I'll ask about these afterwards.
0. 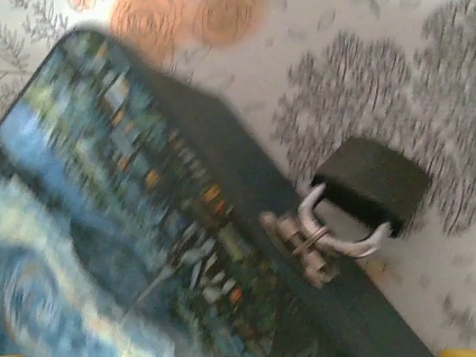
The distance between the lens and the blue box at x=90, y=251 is 12 centimetres.
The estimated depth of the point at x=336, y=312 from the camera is 10 centimetres.
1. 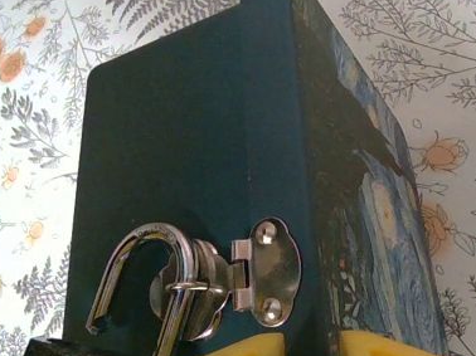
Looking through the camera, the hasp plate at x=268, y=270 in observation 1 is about 10 centimetres away.
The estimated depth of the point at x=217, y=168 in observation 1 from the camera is 12 centimetres.
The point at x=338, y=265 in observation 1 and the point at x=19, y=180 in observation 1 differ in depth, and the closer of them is the point at x=338, y=265 in observation 1.
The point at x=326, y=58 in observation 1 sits 14 centimetres from the camera.
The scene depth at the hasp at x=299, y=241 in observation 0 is 11 centimetres.
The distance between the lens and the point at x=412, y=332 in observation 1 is 14 centimetres.
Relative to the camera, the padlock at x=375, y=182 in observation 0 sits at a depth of 14 centimetres.
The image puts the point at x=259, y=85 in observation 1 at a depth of 12 centimetres.
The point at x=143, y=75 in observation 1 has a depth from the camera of 15 centimetres.
